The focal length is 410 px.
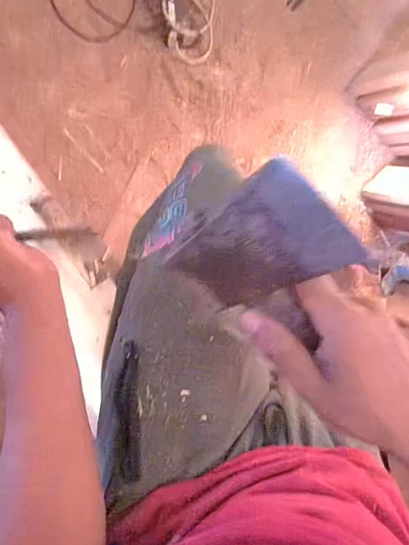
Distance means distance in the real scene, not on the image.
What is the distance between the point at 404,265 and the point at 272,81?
0.718 metres

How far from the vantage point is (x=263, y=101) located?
52.45 inches

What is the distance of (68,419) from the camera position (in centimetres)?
33.4

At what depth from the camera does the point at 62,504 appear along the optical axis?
1.029 feet

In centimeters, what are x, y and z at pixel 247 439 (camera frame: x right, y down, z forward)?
(4.2, 16.3, 38.2)

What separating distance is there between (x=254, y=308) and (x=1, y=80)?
4.247ft

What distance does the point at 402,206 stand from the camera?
1257 mm

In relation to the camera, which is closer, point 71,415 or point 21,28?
point 71,415

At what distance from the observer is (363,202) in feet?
4.306

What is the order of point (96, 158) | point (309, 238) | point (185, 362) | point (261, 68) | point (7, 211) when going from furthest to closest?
point (261, 68) > point (96, 158) > point (7, 211) > point (185, 362) > point (309, 238)

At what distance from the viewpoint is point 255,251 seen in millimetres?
220

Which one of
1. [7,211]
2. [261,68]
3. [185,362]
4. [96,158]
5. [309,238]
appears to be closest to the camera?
[309,238]

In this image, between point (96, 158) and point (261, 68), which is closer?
point (96, 158)

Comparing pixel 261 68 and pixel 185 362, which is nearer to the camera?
pixel 185 362

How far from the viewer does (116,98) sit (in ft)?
4.197

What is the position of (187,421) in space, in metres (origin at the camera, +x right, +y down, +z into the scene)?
(-0.016, 0.140, 0.369)

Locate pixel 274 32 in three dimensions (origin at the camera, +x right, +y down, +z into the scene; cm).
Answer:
(22.3, -74.7, 136.2)

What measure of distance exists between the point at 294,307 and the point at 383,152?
1.254m

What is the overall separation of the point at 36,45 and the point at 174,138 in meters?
0.487

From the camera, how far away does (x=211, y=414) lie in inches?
14.89

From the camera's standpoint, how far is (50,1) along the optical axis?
1.307m

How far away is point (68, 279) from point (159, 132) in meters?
0.887

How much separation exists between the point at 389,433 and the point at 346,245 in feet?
0.389
